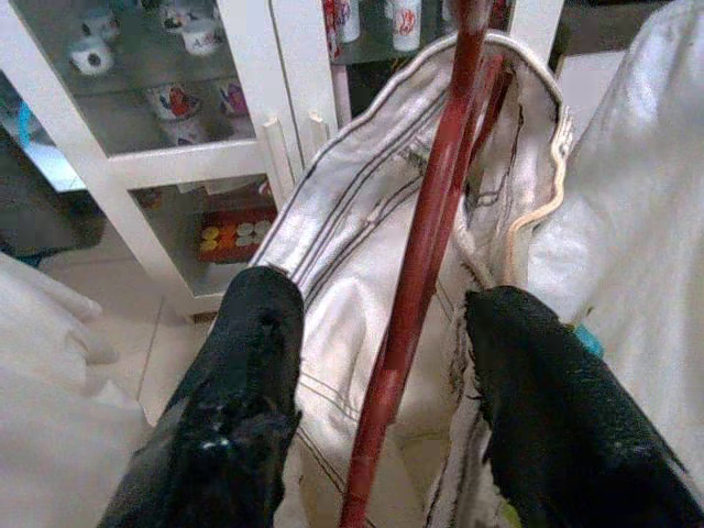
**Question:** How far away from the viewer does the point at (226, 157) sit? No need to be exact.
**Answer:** 71 cm

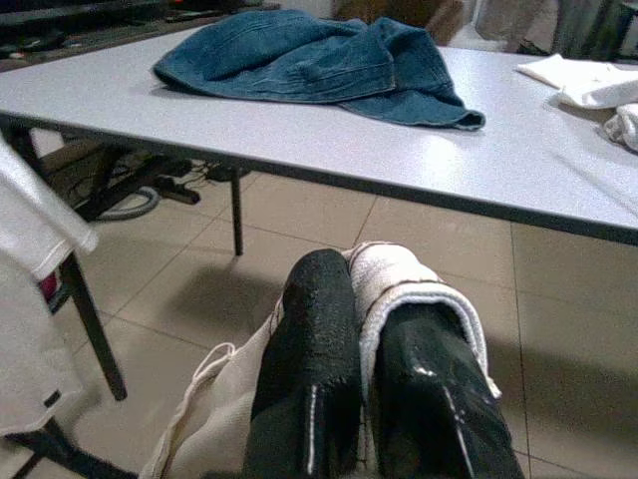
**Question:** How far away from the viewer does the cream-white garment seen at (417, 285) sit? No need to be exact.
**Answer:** 7 cm

